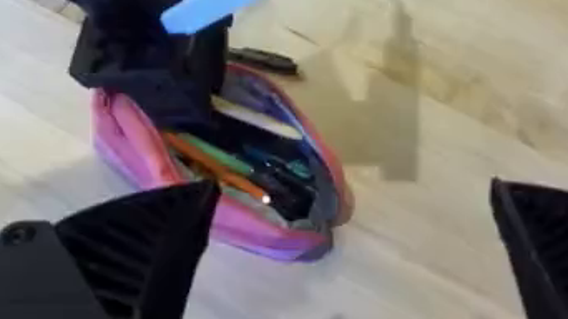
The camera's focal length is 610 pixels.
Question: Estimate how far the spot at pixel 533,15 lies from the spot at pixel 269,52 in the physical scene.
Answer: around 25.1 cm

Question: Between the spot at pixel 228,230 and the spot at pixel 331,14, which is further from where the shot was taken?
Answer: the spot at pixel 331,14

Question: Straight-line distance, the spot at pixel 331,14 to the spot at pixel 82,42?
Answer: around 27.7 cm

